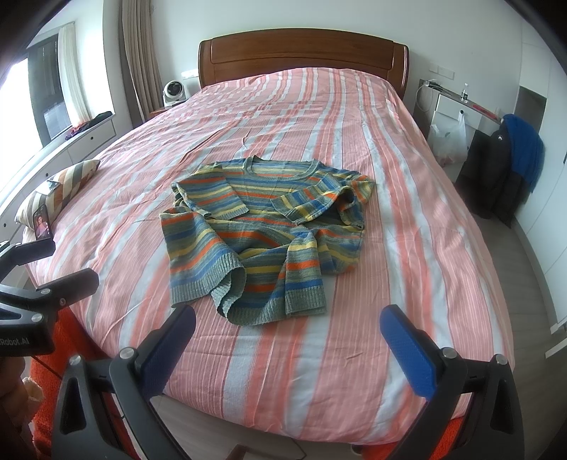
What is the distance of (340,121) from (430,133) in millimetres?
1089

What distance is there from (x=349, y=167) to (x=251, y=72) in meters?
1.757

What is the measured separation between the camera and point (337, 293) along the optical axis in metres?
0.292

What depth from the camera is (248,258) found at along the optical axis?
0.963 feet

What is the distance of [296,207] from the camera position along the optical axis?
1.291 ft

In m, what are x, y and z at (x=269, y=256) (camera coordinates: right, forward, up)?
(-0.021, 0.299, -0.024)

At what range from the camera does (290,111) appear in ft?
3.082

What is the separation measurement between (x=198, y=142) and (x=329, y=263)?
0.631 m

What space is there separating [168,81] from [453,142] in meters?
3.000

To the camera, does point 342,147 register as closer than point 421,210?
No

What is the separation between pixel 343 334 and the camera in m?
0.250

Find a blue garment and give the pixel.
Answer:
[524, 155]

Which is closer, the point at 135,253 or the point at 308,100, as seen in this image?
the point at 135,253

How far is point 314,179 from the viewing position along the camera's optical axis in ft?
1.578

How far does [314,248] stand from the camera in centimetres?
30.2

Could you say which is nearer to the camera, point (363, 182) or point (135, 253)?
point (135, 253)

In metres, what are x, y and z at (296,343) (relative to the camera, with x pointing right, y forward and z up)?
(0.014, 0.243, -0.127)

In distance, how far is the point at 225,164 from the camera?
0.539 meters
